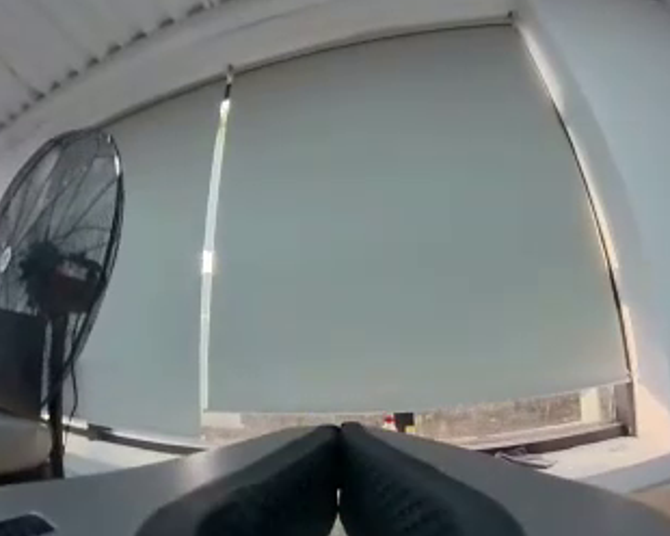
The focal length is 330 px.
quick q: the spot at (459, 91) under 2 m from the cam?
Yes

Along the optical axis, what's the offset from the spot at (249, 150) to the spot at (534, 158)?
-0.37 m

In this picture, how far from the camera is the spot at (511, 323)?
1.25 m

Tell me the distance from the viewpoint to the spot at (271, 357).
1.43 m

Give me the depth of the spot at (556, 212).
1.32 m

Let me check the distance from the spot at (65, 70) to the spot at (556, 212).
3.73 m

